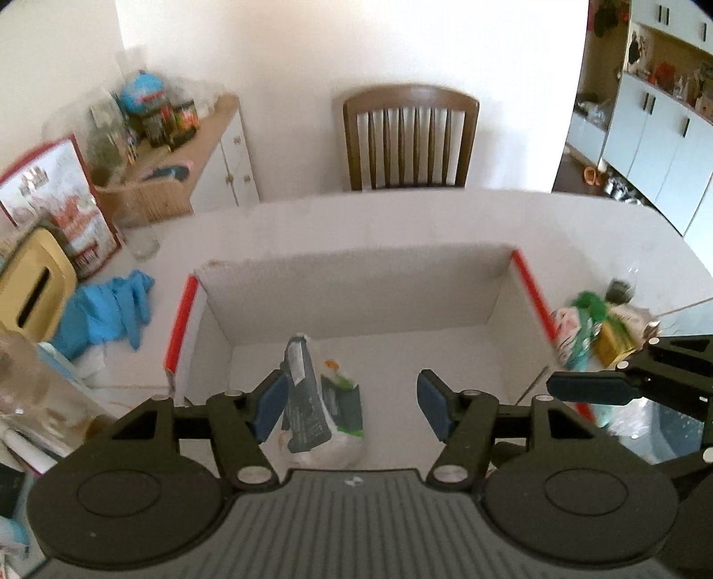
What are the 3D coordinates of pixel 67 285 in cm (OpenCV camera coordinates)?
(-41.1, -1.6, 35.0)

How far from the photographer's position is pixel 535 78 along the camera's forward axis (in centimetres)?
88.8

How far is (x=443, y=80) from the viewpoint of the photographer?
2.971 feet

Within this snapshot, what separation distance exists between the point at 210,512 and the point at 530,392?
0.255 metres

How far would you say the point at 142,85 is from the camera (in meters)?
0.663

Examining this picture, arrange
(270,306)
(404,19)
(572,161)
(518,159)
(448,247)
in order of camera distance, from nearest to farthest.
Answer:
(448,247), (270,306), (404,19), (518,159), (572,161)

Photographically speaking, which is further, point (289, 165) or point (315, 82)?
point (289, 165)

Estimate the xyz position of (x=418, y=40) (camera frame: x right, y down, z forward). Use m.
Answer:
(0.204, -0.794, 0.796)

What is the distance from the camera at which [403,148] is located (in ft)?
3.382

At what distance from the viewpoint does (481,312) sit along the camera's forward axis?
31.3 cm

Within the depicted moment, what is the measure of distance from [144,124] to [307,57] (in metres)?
0.514

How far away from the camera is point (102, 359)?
0.316m

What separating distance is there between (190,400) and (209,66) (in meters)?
1.010

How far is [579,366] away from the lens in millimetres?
267

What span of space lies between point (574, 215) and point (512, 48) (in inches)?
31.69

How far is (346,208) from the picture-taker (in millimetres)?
478

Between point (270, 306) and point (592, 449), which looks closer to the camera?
point (592, 449)

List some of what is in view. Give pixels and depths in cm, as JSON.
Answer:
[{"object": "packets", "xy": [587, 324], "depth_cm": 28.2}]
